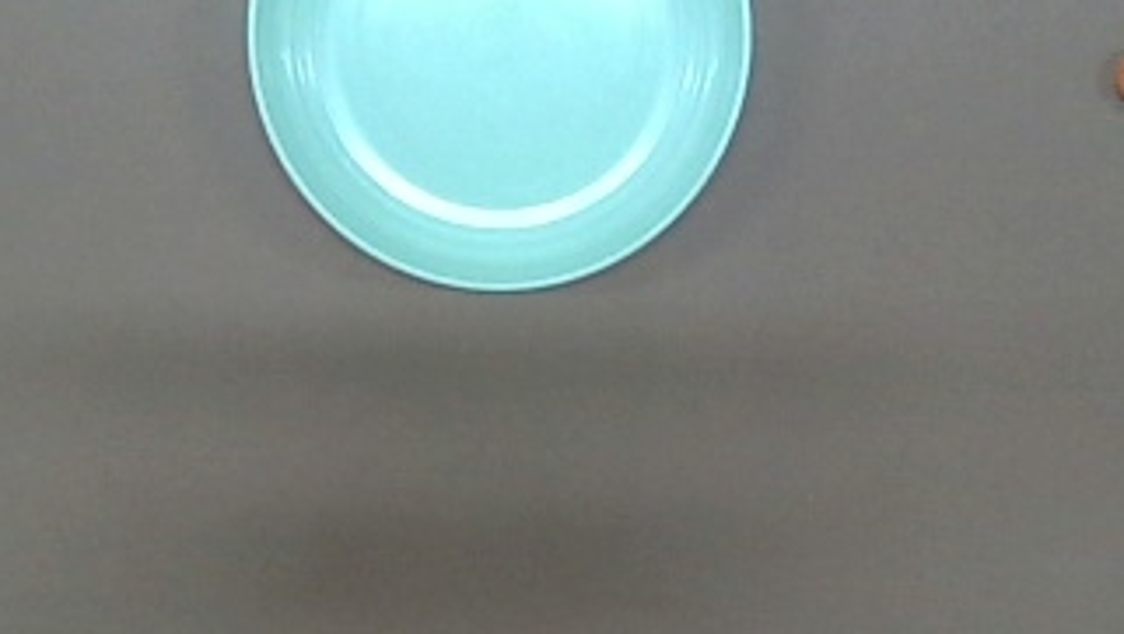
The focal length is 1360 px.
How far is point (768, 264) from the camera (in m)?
0.573
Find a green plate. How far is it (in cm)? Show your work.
Position in the image: (502, 43)
Endpoints: (250, 35), (747, 35)
Apparent size = 747 - 250 = 497 px
True size ≈ 19.4 cm
Distance = focal length * true size / apparent size = 1360 * 19.4 / 497 = 53.1 cm
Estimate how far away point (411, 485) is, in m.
0.589
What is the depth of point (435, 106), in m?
0.552
